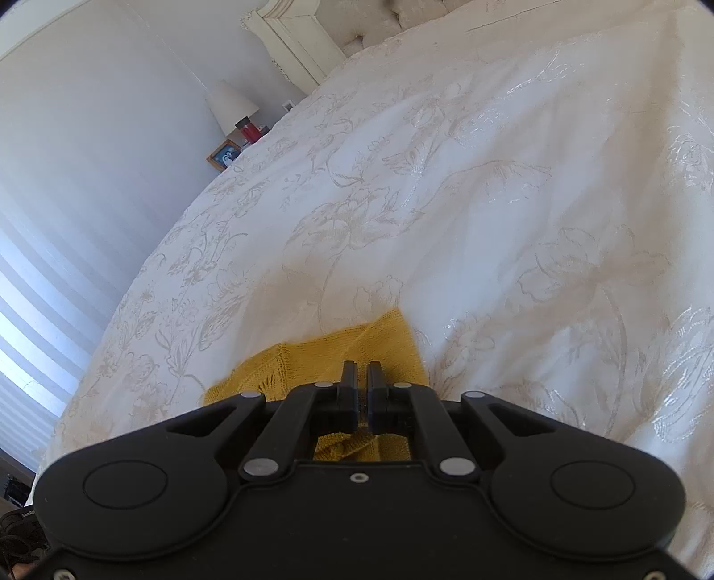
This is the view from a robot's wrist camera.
### Need depth of the spot at <561, 185> from the camera. [m] Tell me briefly.
The spot at <561, 185> sits about 0.168 m away.

### distance camera the spot at <97, 138>
[m] Tell me briefly.
I'd estimate 0.999 m.

### From where this photo was taken, how far away is the spot at <620, 413> in m? Tell me briefly.
About 0.089 m.

### How far off is the spot at <484, 287> from whoever took this picture in m? Tell me briefly.
The depth is 0.165 m.

